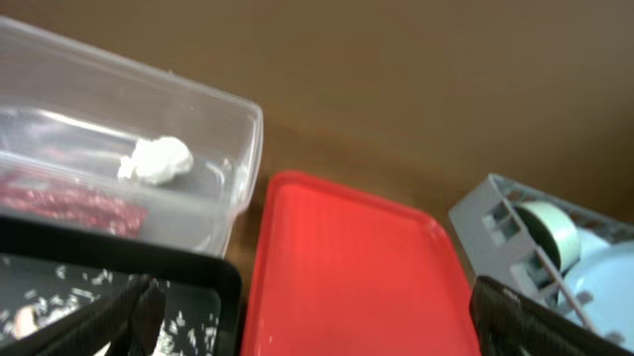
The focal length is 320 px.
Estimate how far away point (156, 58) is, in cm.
54.9
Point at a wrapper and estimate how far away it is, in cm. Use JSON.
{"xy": [69, 203], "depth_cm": 27.8}
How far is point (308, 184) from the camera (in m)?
0.474
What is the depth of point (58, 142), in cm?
35.9
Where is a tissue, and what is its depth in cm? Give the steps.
Pixel: (157, 160)
Edges: (120, 161), (193, 161)
Size in pixels = 193 - 120 = 73 px
Physical size ≈ 8.3 cm
Depth = focal length × physical size / size in pixels = 320 × 8.3 / 73 = 36.4 cm
